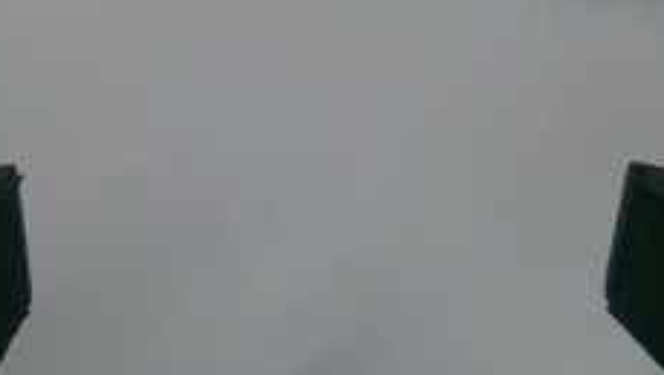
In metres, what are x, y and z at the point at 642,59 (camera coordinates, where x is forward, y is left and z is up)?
(0.307, -0.143, 0.060)

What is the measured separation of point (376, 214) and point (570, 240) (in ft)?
0.21

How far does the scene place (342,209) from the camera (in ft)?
0.71

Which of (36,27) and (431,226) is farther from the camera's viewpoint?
(36,27)

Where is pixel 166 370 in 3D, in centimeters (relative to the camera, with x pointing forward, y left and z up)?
(16.5, 4.4, -4.9)

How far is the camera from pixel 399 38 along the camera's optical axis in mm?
304

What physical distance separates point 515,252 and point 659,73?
0.478 ft

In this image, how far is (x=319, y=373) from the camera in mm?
170

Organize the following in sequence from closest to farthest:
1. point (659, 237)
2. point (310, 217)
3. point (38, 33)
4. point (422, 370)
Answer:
point (659, 237) → point (422, 370) → point (310, 217) → point (38, 33)

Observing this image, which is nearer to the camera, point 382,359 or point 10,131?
point 382,359

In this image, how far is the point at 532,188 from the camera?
0.23 metres

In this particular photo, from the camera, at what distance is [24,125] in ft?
0.76

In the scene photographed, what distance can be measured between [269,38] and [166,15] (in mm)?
56

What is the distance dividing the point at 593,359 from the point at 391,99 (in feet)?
0.42

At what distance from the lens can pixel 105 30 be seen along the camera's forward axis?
0.29 m

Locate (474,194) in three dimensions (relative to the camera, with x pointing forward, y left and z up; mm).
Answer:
(228, -49, -2)

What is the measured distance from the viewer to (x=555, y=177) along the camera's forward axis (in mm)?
239

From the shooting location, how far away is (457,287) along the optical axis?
0.646 ft

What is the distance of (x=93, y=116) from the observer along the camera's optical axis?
0.785 feet

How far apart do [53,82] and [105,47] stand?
3.3 centimetres

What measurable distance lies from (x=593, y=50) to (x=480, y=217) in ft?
0.45

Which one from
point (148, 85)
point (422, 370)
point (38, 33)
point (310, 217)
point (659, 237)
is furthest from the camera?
point (38, 33)

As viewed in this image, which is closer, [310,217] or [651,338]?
[651,338]
